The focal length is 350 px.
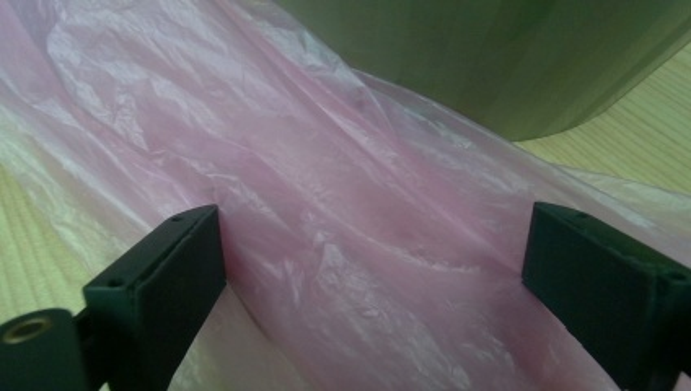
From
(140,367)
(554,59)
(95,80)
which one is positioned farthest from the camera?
(95,80)

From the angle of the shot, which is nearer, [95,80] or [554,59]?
[554,59]

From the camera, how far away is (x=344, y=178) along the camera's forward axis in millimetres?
103

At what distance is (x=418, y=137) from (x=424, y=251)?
0.114 feet

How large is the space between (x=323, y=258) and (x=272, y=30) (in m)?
0.091

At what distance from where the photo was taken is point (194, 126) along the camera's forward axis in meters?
0.121

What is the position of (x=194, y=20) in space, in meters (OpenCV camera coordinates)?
(-0.062, -0.073, 0.145)

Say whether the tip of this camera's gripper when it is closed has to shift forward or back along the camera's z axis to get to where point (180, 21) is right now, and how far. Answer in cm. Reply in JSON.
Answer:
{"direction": "forward", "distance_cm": 3.3}

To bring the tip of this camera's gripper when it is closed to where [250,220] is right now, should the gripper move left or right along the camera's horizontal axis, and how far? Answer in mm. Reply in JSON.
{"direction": "left", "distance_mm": 36}

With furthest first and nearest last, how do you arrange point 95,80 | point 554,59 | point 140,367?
point 95,80, point 554,59, point 140,367

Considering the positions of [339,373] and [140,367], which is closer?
[140,367]

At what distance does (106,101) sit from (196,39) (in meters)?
0.041

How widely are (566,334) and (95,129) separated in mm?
158

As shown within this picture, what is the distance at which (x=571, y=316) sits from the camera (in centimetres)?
7.8

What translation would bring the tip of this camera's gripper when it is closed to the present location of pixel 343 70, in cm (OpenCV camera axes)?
(-0.9, -4.9, 0.2)

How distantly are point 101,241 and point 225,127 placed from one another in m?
0.050

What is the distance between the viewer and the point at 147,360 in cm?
6.2

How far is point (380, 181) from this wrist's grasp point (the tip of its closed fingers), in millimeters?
17

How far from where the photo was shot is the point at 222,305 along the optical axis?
3.79 inches

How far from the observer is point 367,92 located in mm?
112

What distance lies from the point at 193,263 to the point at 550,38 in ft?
0.314

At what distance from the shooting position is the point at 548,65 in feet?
0.288

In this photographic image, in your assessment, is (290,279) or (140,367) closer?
(140,367)

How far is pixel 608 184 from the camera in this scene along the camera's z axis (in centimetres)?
10.0

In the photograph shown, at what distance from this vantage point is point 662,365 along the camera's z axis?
0.060 m

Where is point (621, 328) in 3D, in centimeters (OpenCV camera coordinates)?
(5.1, 2.4, 6.5)

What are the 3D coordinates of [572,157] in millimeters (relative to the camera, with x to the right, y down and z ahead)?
(76, -13, 117)
